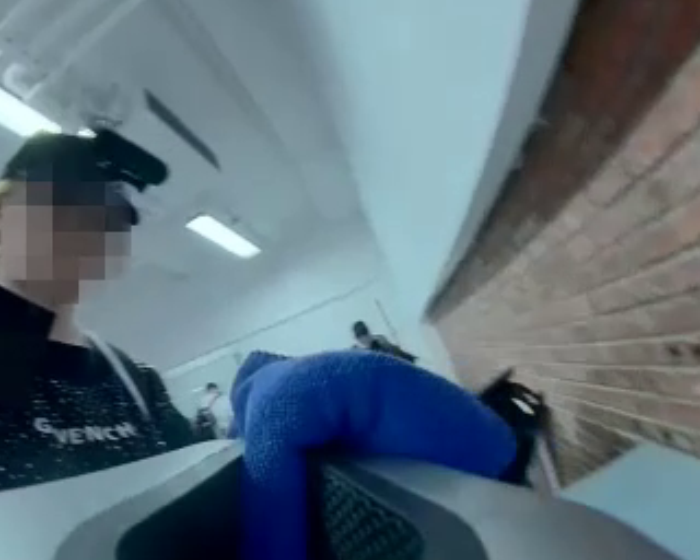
Checking pixel (327,158) against the cloth at (305,425), the farther from the camera turns out to be pixel (327,158).
The camera sees pixel (399,309) at a depth of 4.10 m.
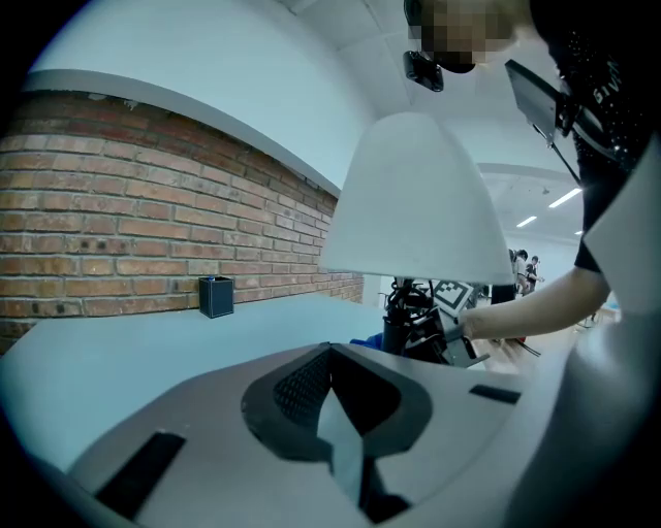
Checking pixel (455,251) against the box at (215,296), the farther from the camera turns out to be the box at (215,296).
The camera sees the shade at (413,201) at a depth of 0.10 m.
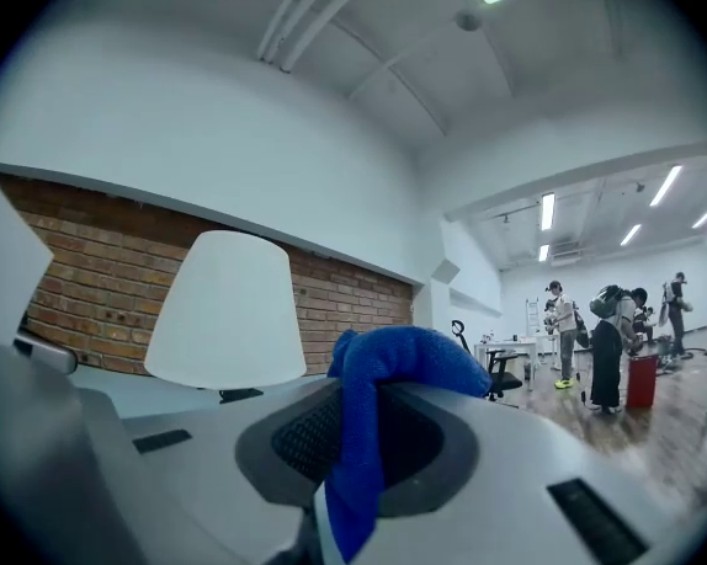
Checking pixel (445,138) against the shade at (226,314), the farther from the camera turns out to be pixel (445,138).
The camera sees pixel (317,122) at a depth of 1.09 m.
